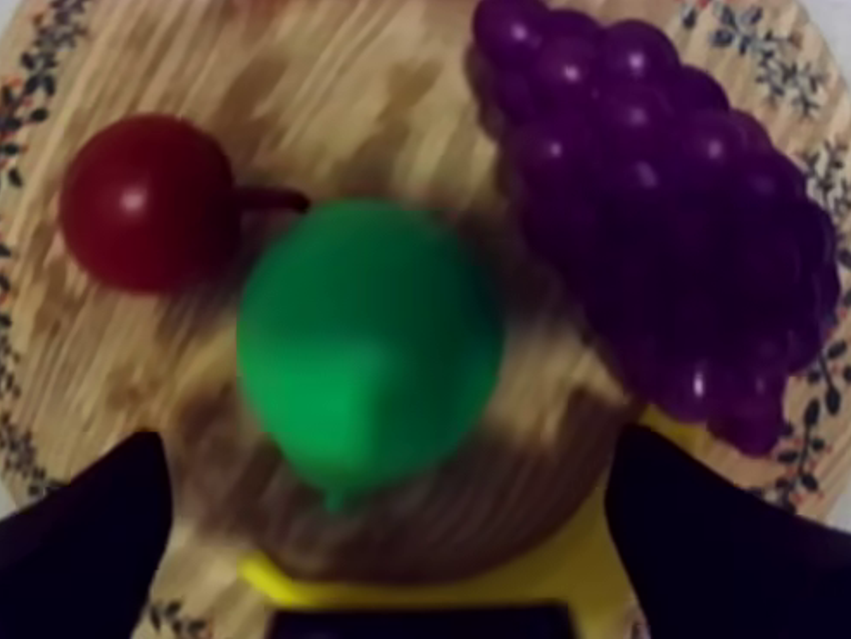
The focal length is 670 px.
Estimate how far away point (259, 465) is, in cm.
22.3
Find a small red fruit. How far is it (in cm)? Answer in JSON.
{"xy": [149, 199], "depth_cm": 15.8}
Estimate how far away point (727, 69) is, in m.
0.158
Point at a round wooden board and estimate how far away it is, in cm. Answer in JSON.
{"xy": [19, 335], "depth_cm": 22.3}
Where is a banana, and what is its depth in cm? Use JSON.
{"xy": [485, 575], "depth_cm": 21.2}
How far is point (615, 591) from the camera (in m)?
0.183
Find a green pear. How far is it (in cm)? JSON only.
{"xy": [370, 349], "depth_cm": 13.7}
